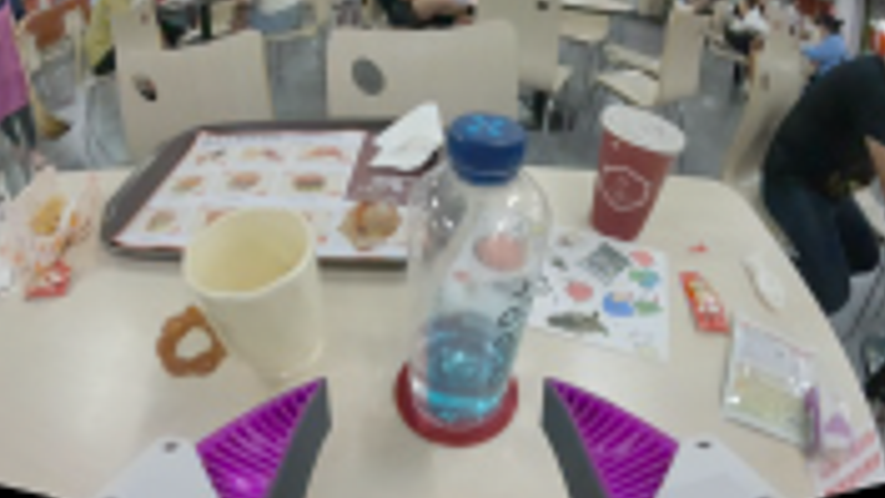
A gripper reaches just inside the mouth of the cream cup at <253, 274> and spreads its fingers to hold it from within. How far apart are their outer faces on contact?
8.3 cm
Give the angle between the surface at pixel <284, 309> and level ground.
86°
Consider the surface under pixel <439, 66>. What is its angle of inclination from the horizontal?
73°
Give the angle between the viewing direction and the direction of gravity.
48°
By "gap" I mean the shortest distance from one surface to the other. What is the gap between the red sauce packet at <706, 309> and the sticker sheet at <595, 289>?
1.5 cm
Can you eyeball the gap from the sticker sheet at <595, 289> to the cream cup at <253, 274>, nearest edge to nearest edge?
17.4 cm
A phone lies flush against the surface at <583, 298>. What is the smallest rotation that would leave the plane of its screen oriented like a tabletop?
1°
